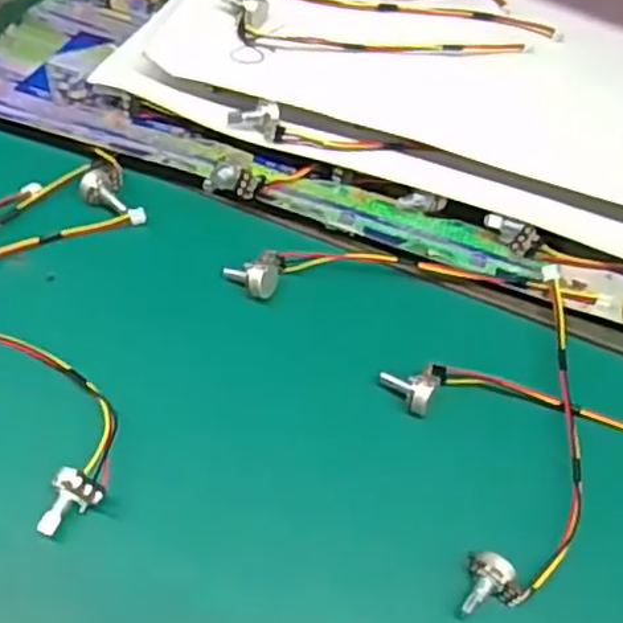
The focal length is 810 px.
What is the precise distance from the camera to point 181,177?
397 millimetres

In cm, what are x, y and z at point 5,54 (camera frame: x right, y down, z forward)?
(-16.6, -14.0, 44.5)

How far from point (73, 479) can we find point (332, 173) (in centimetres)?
19.3

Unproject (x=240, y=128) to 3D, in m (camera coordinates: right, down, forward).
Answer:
(-0.036, -0.091, 0.403)

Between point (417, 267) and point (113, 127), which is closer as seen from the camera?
point (417, 267)

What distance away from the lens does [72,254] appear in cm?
38.4

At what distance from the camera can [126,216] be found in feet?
1.280

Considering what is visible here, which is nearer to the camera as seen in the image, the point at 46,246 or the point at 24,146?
the point at 46,246

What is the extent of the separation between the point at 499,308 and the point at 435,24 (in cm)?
15.6

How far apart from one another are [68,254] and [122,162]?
5.4 centimetres

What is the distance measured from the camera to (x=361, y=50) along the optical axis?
1.352 feet

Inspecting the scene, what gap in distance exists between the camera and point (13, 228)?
38.5 cm

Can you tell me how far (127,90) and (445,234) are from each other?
0.176m

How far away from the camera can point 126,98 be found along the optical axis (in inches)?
16.40

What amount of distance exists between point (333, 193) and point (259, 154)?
45 mm

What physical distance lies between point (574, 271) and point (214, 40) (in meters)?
0.215

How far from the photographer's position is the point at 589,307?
1.212 feet

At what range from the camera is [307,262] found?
378 millimetres

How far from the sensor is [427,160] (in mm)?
396

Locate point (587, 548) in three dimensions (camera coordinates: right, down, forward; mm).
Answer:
(109, 93, 315)

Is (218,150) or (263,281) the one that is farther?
(218,150)
